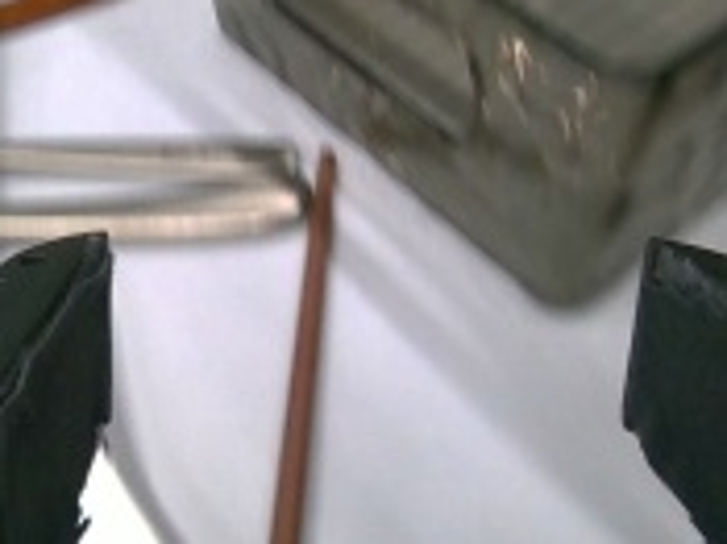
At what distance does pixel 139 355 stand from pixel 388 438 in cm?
6.3

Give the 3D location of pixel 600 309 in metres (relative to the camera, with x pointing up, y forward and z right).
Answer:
(-0.008, 0.218, 0.055)

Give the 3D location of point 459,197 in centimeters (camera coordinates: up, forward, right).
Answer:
(1.8, 21.9, 2.2)

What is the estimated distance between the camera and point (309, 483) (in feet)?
0.639

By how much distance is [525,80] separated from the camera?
17.5 centimetres

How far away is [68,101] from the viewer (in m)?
0.265

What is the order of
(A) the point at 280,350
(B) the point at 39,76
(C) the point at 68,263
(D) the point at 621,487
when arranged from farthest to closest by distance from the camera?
(B) the point at 39,76 > (A) the point at 280,350 > (D) the point at 621,487 > (C) the point at 68,263

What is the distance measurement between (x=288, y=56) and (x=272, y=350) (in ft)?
0.286

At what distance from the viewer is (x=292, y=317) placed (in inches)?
8.61

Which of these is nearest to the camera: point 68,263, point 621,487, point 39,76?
point 68,263

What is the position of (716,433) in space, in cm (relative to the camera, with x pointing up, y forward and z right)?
(-1.5, 8.9, 3.3)

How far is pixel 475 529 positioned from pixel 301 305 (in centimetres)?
6.6

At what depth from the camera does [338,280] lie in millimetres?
225

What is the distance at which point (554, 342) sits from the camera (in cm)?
21.3

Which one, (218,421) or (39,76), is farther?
(39,76)

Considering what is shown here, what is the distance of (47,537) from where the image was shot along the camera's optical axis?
0.076 m

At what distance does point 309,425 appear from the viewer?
0.202 meters

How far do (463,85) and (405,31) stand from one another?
0.019 meters

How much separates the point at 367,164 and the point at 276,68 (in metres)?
0.043

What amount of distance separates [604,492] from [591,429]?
0.014m

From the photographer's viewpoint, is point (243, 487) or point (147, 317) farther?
point (147, 317)

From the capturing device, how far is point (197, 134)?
256 mm

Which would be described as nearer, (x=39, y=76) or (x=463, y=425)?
(x=463, y=425)
